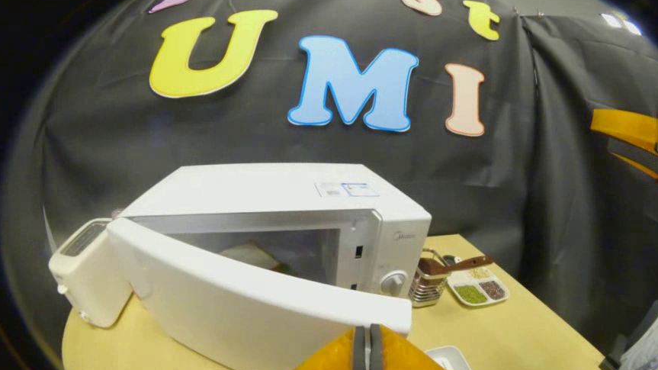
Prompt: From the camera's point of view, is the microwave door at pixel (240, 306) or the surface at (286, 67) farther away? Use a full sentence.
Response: Of the surface at (286, 67) and the microwave door at pixel (240, 306), the one sitting further away is the surface at (286, 67).

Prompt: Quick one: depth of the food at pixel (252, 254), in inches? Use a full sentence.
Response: The z-distance from the camera to the food at pixel (252, 254) is 18.5 in.

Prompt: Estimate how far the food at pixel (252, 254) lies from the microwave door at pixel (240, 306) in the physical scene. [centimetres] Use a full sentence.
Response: The microwave door at pixel (240, 306) and the food at pixel (252, 254) sit about 33.4 cm from each other.

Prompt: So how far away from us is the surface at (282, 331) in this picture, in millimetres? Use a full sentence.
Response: The depth of the surface at (282, 331) is 151 mm.

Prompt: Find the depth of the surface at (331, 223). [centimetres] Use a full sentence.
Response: In camera coordinates, the surface at (331, 223) has a depth of 31.4 cm.

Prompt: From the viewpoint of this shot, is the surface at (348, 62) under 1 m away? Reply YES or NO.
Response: YES

